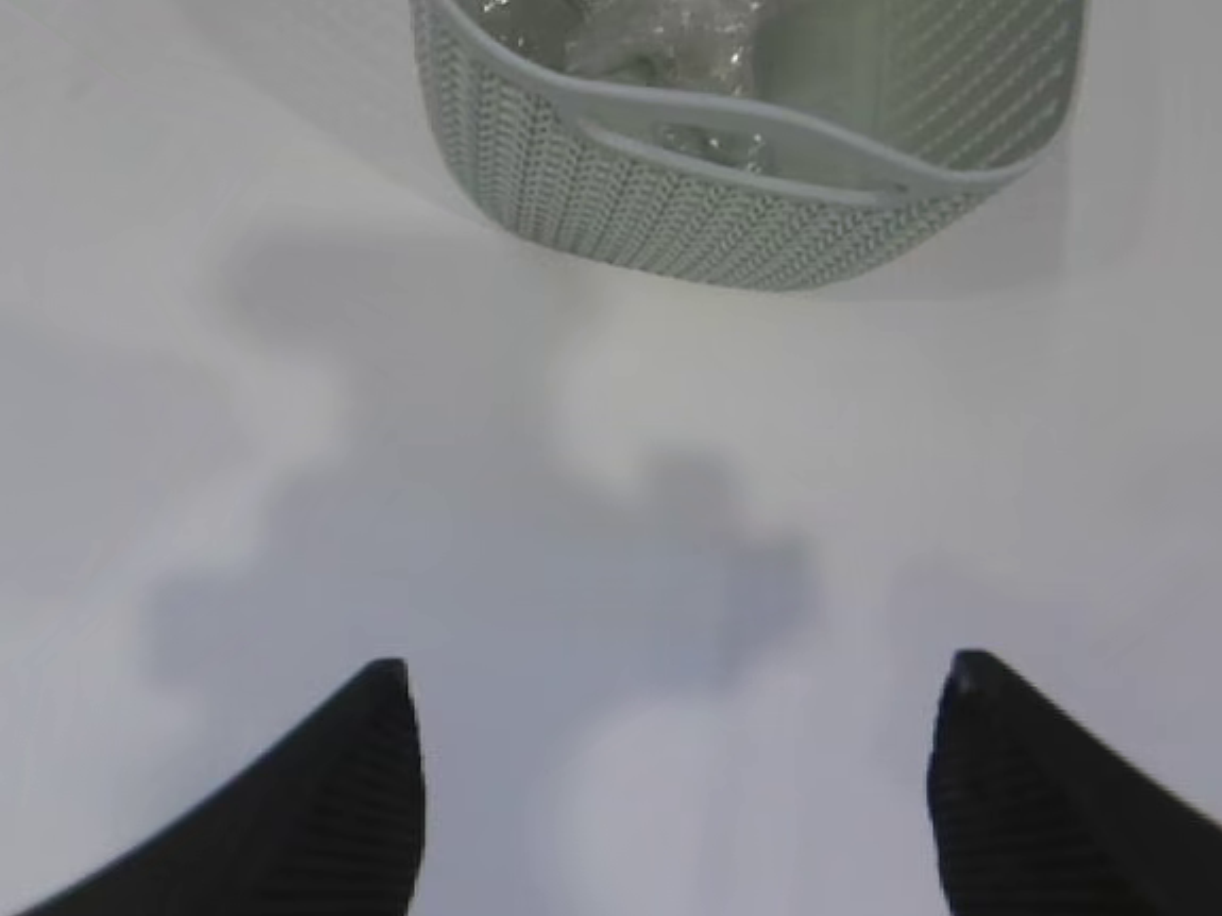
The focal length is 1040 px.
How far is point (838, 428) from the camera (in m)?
0.296
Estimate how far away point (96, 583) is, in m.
0.237
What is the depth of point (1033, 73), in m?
0.246
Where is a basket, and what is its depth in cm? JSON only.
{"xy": [725, 209], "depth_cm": 23.4}
